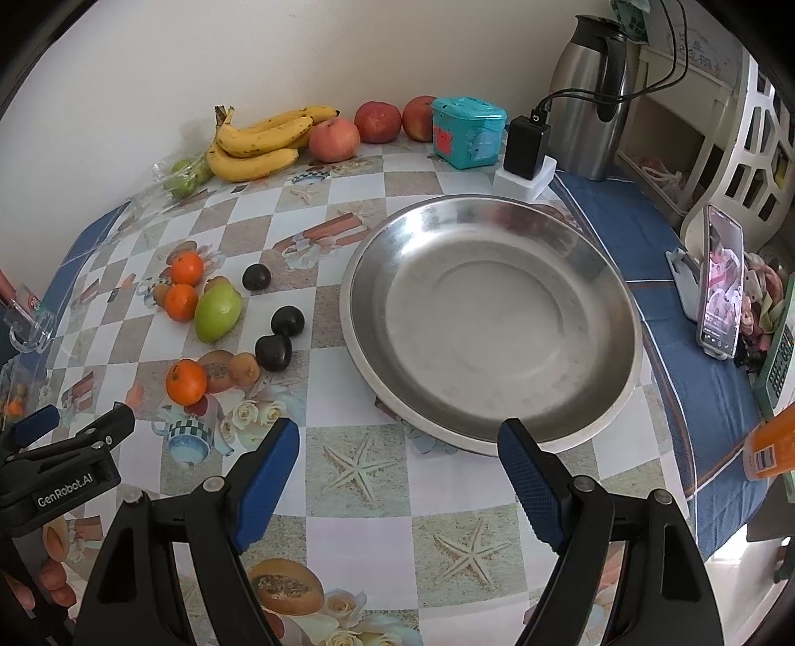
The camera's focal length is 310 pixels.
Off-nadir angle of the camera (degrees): 33
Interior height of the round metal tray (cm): 3
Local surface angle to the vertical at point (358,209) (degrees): 90
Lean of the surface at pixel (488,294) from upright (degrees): 89
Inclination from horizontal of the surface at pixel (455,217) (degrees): 58
